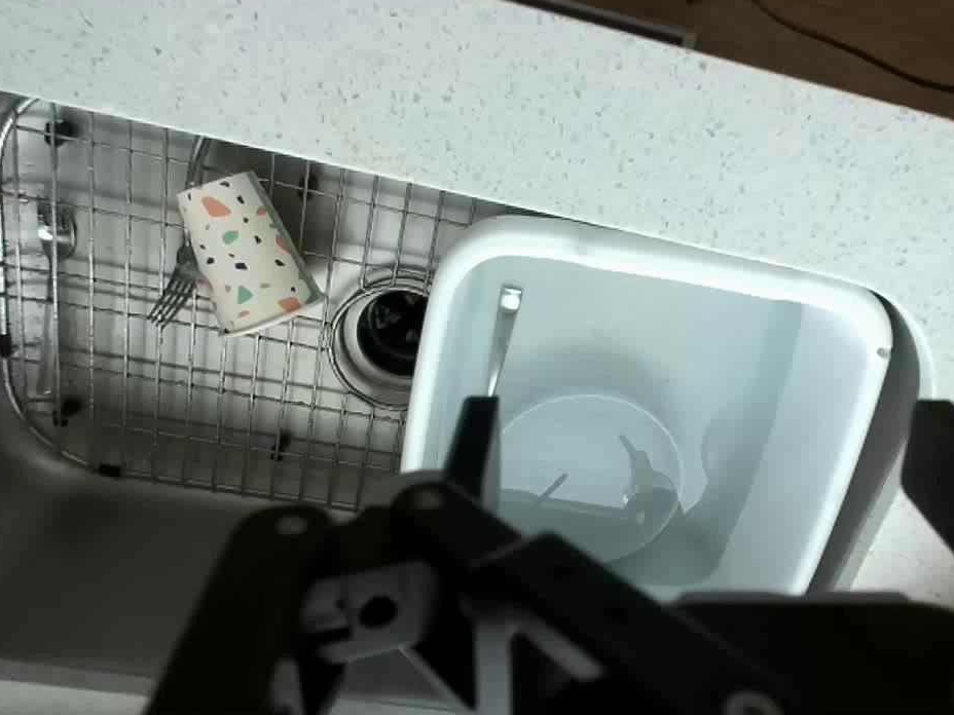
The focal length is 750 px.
Is the breadth of the cup smaller than 90 millimetres? True or false?
True.
How long is the cup in actual size (millimetres)? Just the number.
113
Which object lies further away from the lens, the cup or the fork?
fork
